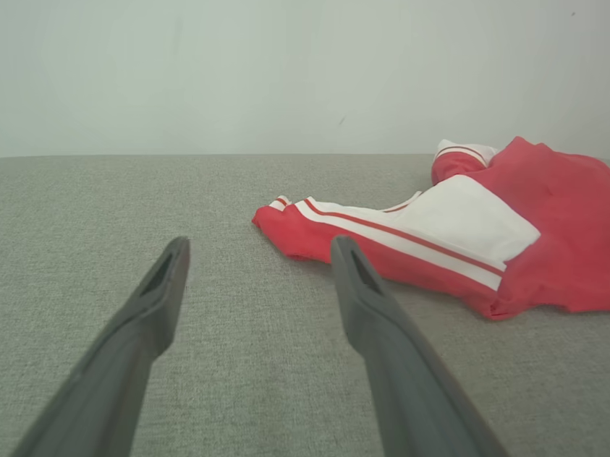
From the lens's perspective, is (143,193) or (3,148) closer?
(143,193)

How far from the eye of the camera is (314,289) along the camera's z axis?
0.238 metres

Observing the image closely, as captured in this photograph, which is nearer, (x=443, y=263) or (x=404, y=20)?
(x=443, y=263)

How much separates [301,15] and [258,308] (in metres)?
0.490

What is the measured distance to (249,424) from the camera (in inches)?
6.53

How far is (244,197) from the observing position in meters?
0.329

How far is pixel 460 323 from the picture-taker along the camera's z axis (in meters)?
0.237

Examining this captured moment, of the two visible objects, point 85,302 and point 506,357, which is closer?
point 85,302

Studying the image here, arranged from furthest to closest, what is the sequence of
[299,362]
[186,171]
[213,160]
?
[213,160] > [186,171] > [299,362]

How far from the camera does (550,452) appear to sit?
184 millimetres

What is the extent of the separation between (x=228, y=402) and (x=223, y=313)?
55 mm

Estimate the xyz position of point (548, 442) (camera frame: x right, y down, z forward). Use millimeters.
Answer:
(125, 110, 187)

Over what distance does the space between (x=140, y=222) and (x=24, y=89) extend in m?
0.407

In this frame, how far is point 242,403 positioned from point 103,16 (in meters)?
0.553

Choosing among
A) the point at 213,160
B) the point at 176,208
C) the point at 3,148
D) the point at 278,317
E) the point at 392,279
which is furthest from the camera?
the point at 3,148

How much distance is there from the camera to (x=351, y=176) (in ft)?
1.314

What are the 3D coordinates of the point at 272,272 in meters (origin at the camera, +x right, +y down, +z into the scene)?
(-0.023, 0.031, 0.246)

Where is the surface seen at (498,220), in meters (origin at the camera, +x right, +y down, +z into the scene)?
(0.130, -0.005, 0.253)

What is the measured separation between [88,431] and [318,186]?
12.86 inches

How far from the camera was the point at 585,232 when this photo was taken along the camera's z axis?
1.006 ft

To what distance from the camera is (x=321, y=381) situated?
7.46 inches

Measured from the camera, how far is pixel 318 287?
0.792 feet

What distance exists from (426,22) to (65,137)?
614 millimetres
